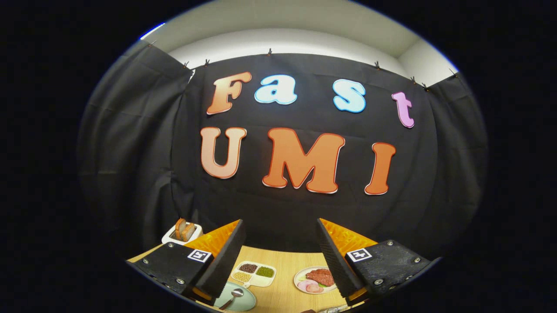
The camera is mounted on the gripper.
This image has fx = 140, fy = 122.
- Distance (the surface at column 372, row 206, the surface at column 280, row 185) (cm): 53.6
- distance camera to the surface at column 266, row 113 (cm): 70.0
- camera depth of the surface at column 232, row 103 (cm): 73.5
- the surface at column 232, row 103 / the surface at column 273, row 229 distance (cm): 86.3
- the surface at column 273, row 229 camera distance (cm): 72.3
- camera-nearest of the surface at column 192, row 181 and the surface at column 287, row 106: surface at column 287, row 106
- viewer distance to the surface at column 280, row 185 (cm): 70.5
- the surface at column 372, row 206 distance from lens (cm): 64.1
